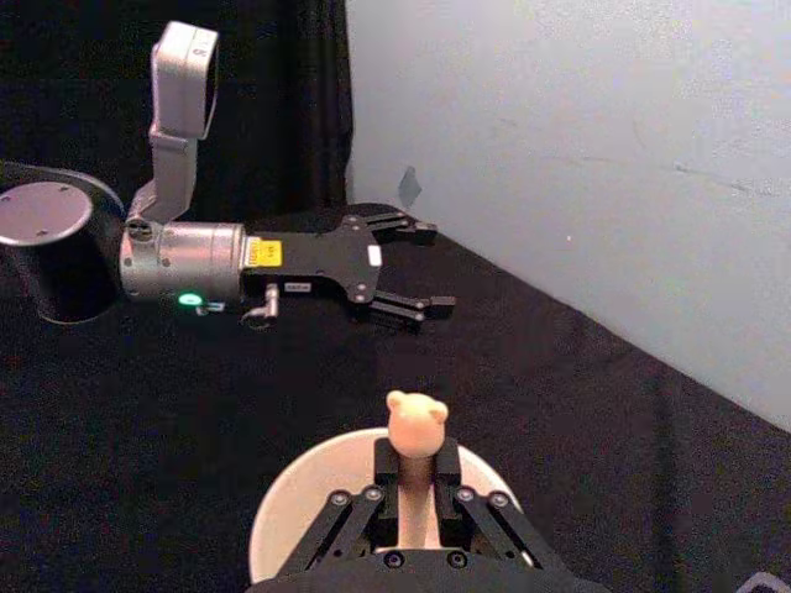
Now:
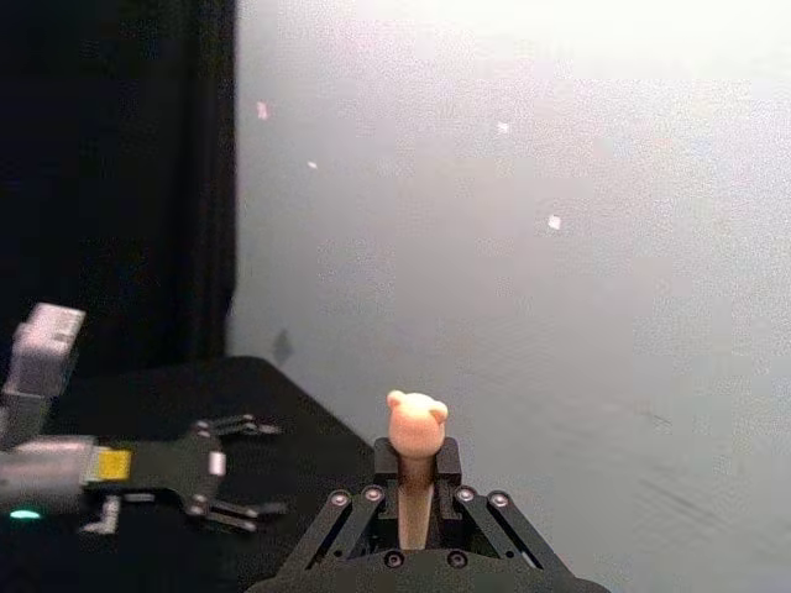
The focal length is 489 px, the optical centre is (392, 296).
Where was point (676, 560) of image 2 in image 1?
out of view
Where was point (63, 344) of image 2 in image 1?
[205, 60]
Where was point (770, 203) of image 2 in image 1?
out of view
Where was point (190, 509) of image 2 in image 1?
[353, 297]
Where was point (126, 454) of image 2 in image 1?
[278, 243]
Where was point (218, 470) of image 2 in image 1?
[377, 262]
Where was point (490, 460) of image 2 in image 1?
[678, 273]
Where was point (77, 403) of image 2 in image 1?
hidden
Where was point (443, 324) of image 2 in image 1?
[619, 113]
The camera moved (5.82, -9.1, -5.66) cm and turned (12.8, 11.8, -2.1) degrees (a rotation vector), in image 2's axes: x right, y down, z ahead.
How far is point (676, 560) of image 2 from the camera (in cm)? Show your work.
Match in image 1: out of view, so can't triangulate
Estimated depth ~ 40.1 cm
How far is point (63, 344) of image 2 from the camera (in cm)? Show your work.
Match in image 1: (205, 60)
Lens distortion: small
With the camera's turn undone = (205, 60) rotated by (-12.8, -11.8, 2.1) degrees = (107, 159)
Shift in y = 159 - 344 = -185 px
Pixels from centre = 159 - 296 = -137 px
Depth = (focal length * move down - pixels from centre * move ahead) / shift = (489 * (-9.1) - (-137) * (-5.66)) / (-185) = (-4449.9 - 775.42) / (-185) = -5225.32 / (-185) = 28.2 cm
